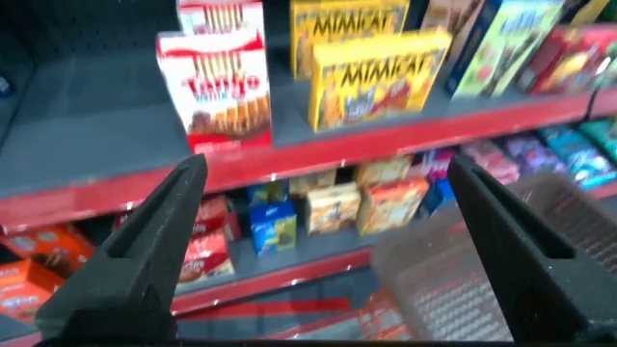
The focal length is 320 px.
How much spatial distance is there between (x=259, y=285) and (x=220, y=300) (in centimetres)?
9.6

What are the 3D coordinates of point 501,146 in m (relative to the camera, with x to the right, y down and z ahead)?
(0.632, -0.091, 1.024)

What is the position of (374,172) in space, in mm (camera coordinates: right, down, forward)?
(159, -4, 748)

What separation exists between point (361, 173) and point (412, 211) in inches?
7.61

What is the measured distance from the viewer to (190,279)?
703mm

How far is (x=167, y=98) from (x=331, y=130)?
0.837ft

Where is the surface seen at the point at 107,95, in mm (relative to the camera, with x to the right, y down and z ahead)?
(-304, -119, 482)

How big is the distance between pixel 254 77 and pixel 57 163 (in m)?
0.277

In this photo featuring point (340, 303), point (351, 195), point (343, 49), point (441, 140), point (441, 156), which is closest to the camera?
point (343, 49)

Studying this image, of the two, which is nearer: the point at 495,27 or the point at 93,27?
the point at 495,27

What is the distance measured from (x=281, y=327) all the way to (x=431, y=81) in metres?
0.919

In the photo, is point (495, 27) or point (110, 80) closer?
point (495, 27)

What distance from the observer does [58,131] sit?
1.412 feet

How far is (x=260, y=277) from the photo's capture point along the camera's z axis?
74.9 cm

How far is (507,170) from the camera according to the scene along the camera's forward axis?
0.958 m

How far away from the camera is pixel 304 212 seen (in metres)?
0.851

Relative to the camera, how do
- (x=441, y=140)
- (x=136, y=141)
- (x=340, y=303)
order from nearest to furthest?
(x=136, y=141) < (x=441, y=140) < (x=340, y=303)

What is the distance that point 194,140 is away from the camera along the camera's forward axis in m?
0.367

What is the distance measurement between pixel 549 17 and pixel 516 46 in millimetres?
45

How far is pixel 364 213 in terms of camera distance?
0.762 meters

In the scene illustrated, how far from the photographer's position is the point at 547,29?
44.4cm

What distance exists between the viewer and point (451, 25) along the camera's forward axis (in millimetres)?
523

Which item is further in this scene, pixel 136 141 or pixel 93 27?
pixel 93 27
